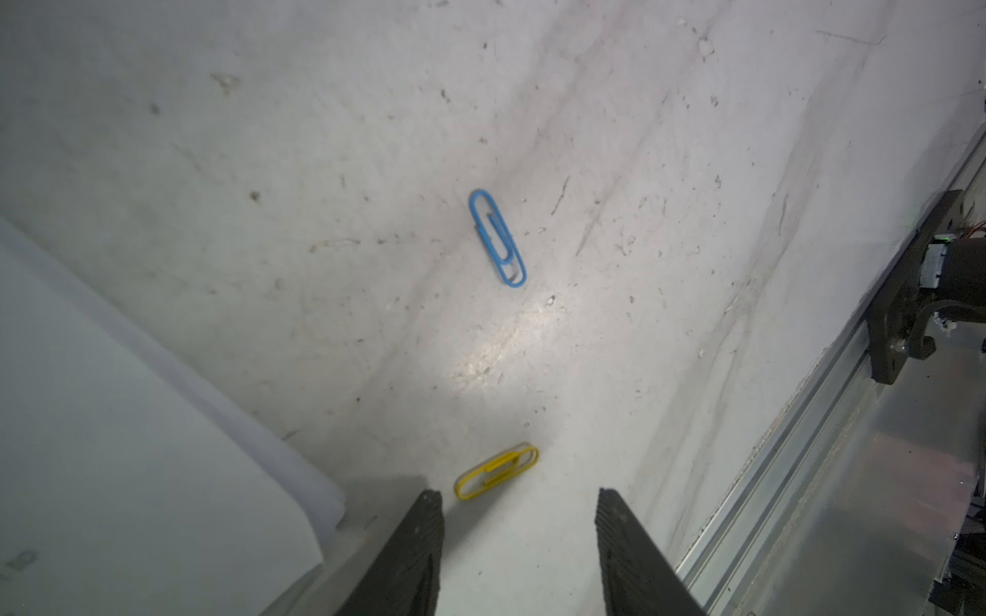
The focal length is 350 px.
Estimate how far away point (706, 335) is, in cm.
15.5
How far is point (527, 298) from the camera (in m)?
0.105
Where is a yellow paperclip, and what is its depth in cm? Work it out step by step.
Position in the image: (508, 463)
Edges: (455, 491), (537, 449)
Size in pixels = √((537 - 455)² + (491 - 449)²) = 92 px
Physical size ≈ 2.8 cm
Distance from the camera = focal length × physical size / size in pixels = 350 × 2.8 / 92 = 10.7 cm
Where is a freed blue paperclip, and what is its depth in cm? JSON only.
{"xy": [494, 214], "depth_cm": 9.6}
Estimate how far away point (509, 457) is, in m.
0.107
